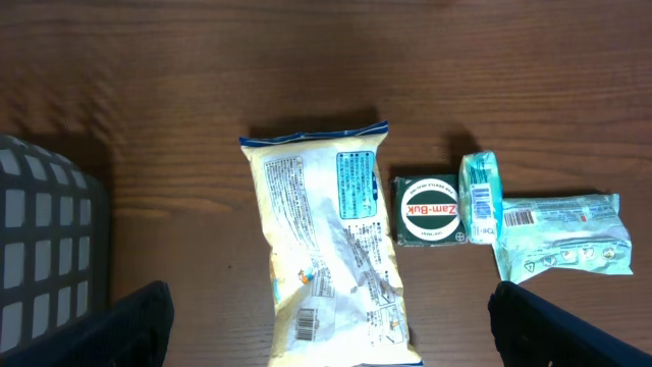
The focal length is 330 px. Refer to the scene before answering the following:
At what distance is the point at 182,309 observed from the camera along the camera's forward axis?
314 millimetres

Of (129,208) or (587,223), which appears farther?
(129,208)

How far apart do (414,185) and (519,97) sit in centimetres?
15.1

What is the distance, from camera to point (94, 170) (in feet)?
1.08

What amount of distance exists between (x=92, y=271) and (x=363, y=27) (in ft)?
1.12

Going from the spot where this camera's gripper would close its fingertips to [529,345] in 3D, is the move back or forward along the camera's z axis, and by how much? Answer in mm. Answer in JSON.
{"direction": "back", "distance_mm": 21}

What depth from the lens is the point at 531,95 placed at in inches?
13.20

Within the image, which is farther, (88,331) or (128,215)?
(128,215)

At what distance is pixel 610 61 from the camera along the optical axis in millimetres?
340

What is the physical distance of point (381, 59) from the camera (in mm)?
339

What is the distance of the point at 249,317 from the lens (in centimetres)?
31.3

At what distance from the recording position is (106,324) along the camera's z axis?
0.07 m

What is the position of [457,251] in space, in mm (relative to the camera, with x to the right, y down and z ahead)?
(125, 65, 318)

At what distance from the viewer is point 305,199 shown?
0.935ft

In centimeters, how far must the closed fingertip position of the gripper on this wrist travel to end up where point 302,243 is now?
19.1

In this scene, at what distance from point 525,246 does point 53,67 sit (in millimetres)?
495

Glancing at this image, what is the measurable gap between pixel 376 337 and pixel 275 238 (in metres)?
0.12

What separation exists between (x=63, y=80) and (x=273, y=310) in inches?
12.55

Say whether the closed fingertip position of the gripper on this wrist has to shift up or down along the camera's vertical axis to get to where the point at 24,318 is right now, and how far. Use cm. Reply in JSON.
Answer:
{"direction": "down", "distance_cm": 5.0}

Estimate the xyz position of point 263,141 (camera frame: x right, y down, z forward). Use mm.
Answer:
(-59, -39, 298)

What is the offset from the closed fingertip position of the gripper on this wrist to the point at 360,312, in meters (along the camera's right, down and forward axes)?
(0.027, 0.071, 0.175)

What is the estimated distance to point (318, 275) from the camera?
284mm

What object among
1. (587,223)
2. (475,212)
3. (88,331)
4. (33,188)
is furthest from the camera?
(587,223)

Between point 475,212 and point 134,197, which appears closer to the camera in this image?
point 475,212

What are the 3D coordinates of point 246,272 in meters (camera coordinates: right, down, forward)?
(-0.079, 0.085, 0.317)

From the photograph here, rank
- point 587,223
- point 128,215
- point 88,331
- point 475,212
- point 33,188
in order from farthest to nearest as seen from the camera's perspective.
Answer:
point 128,215, point 587,223, point 475,212, point 33,188, point 88,331

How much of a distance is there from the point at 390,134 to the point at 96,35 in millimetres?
324
